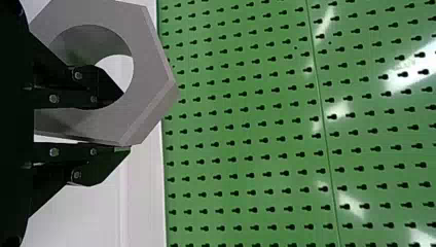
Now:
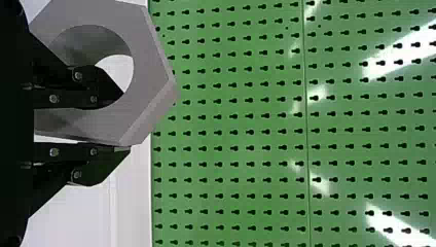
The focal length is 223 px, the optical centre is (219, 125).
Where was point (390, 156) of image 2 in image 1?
[429, 177]
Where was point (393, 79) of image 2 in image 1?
[420, 91]
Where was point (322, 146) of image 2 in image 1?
[347, 169]
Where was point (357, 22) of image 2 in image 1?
[370, 35]
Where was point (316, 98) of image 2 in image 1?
[334, 117]
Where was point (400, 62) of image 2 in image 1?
[425, 72]
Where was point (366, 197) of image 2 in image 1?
[407, 226]
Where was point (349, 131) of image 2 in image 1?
[375, 150]
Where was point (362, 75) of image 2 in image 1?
[383, 89]
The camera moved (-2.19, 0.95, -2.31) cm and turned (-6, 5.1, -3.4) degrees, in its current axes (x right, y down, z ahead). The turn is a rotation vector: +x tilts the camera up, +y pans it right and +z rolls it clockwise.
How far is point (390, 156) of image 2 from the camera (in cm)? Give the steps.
In image 1: (429, 177)
Lens distortion: small
With the camera's turn undone = (429, 177) rotated by (6, -5.1, 3.4) degrees = (388, 161)
Shift in y = 161 - 156 = 5 px, too small to triangulate
Estimated depth ≈ 64.2 cm
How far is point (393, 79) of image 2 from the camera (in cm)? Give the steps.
In image 1: (420, 91)
Lens distortion: small
With the camera's turn undone = (420, 91) rotated by (6, -5.1, 3.4) degrees = (392, 81)
Shift in y = 81 - 79 = 2 px, too small to triangulate
Estimated depth ≈ 65.1 cm
